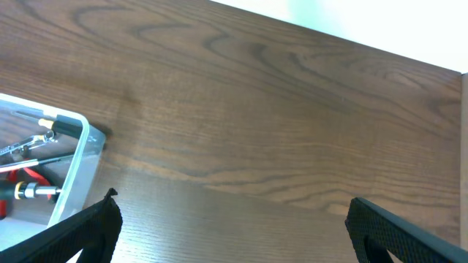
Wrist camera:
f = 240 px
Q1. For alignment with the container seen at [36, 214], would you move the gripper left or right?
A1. The answer is left.

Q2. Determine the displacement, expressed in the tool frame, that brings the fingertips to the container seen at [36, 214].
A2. You'd move 30.3 centimeters left, 19.8 centimeters down and 20.3 centimeters forward.

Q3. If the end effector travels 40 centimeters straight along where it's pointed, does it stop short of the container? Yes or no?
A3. No

